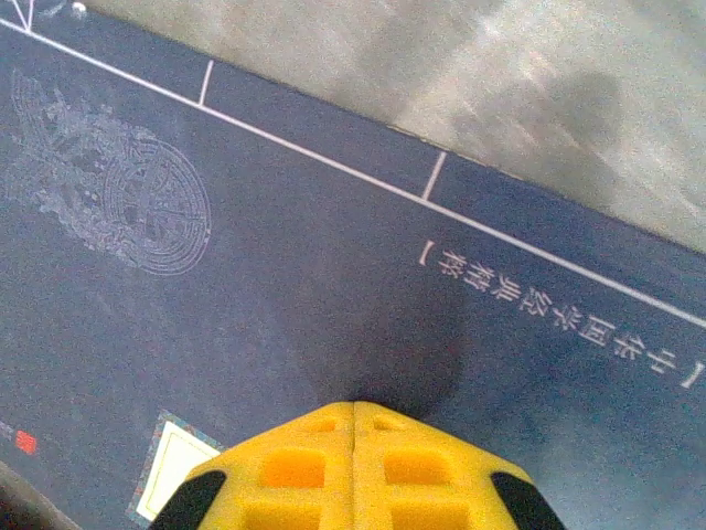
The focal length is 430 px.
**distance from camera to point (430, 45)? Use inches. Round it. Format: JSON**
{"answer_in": 3}

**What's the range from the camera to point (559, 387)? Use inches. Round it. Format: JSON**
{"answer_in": 3}

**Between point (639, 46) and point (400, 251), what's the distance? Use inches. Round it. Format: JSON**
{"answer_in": 2}

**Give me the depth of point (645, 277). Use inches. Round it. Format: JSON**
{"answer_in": 3}

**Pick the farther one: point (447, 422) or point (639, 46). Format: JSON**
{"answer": "point (447, 422)"}

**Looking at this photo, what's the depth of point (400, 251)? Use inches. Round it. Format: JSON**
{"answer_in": 3}

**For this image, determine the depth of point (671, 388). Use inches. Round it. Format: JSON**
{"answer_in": 3}

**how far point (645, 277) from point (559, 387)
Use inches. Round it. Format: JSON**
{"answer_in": 1}

